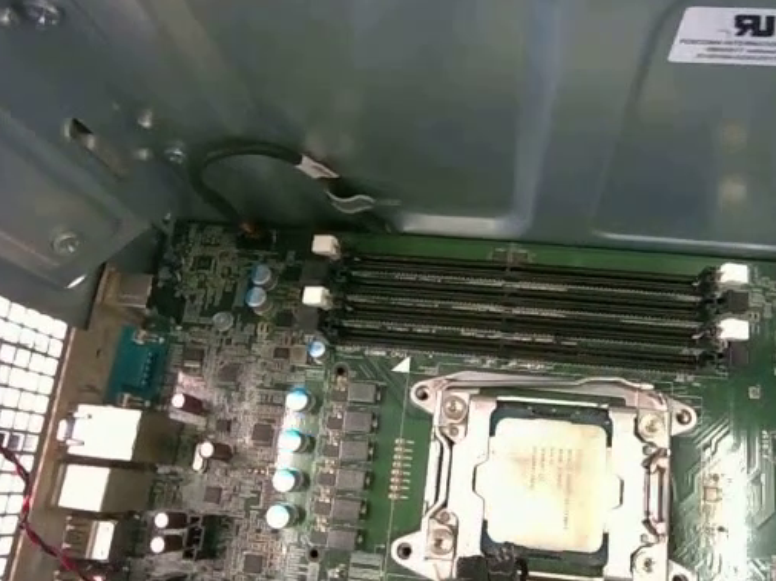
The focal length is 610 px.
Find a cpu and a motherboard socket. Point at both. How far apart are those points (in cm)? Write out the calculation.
Cpu: at (542, 482), depth ≈ 21.0 cm
Motherboard socket: at (448, 511), depth ≈ 21.3 cm
Offset across the image ≈ 3.4 cm
Depth offset = 21.3 - 21.0 = 0.3 cm
Straight-line distance = sqrt(offset across the image^2 + depth offset^2) = sqrt(3.4^2 + 0.3^2) = 3.4 cm
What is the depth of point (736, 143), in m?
0.167
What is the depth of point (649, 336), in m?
0.225
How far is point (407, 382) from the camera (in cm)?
23.0
